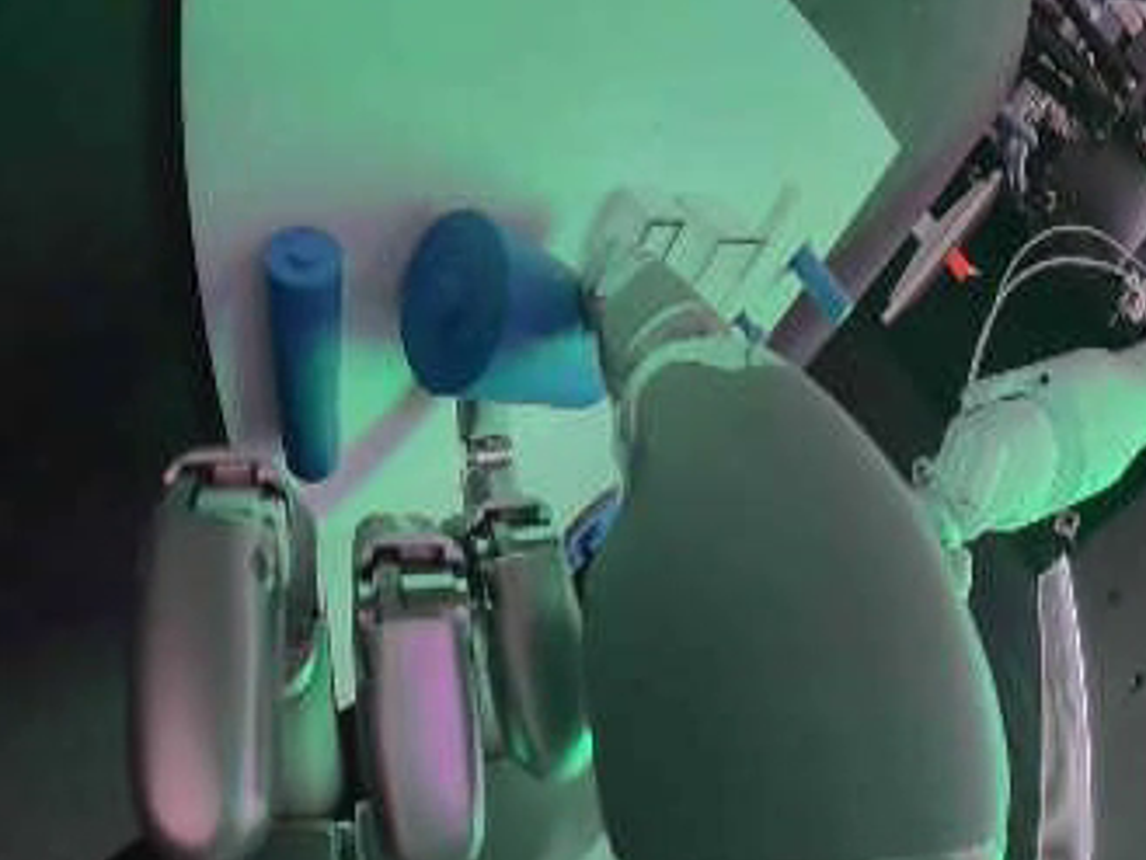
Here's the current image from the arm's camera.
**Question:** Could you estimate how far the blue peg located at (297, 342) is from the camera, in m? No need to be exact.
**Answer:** 0.07

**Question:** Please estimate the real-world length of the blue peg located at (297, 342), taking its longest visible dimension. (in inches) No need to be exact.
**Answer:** 2

